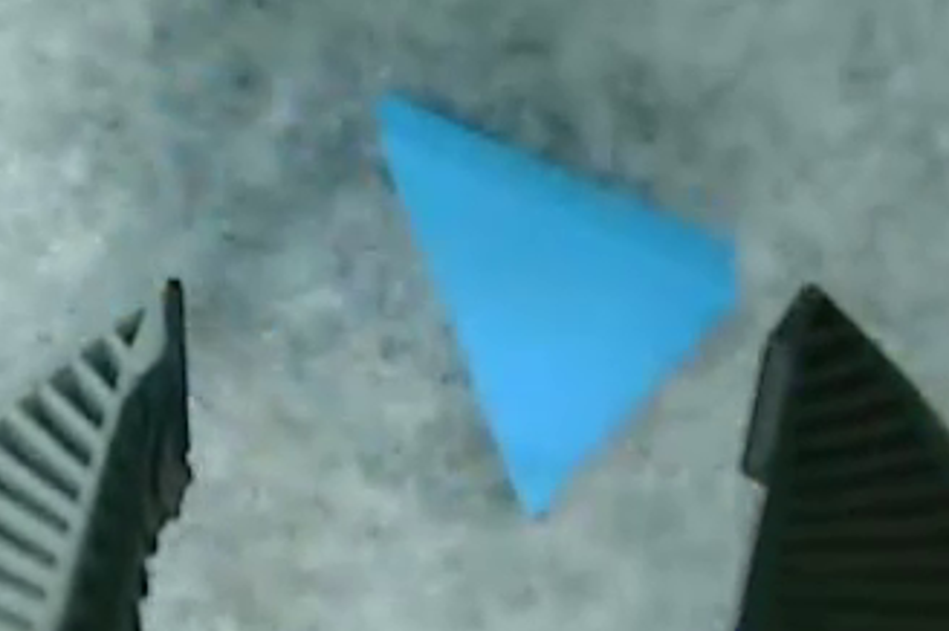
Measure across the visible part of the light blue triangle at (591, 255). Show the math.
Actual span ~ 2.0 cm
Edges: (446, 312), (683, 220)
Apparent span = sqrt((683 - 446)**2 + (312 - 220)**2) = 254 px
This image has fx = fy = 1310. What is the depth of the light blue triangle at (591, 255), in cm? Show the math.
Distance from the camera = focal length * actual span / apparent span = 1310 * 2.0 / 254 = 10.3 cm
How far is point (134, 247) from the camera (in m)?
0.106
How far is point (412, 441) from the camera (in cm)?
11.7
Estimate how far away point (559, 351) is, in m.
0.106
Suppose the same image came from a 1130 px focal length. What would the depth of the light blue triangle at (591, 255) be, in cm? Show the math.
Distance from the camera = focal length * actual span / apparent span = 1130 * 2.0 / 254 = 8.9 cm
